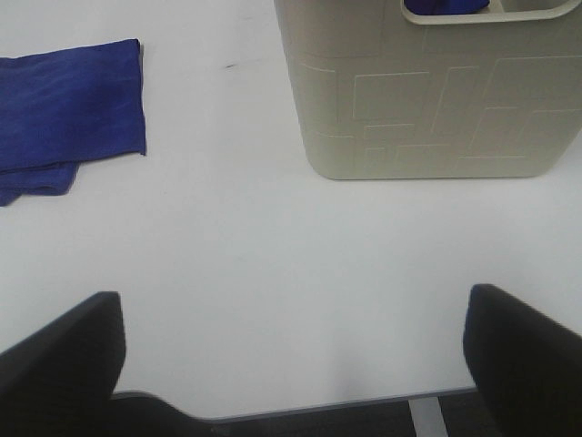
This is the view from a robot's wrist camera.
point-to-point distance the towel at [68, 109]–point [72, 218]: 5.2 in
nearest pick (point [308, 419], the towel at [68, 109]): point [308, 419]
depth to point [230, 282]: 13.9 in
camera-to-point [303, 161] distance: 16.1 in
range to point [100, 326]: 4.1 in
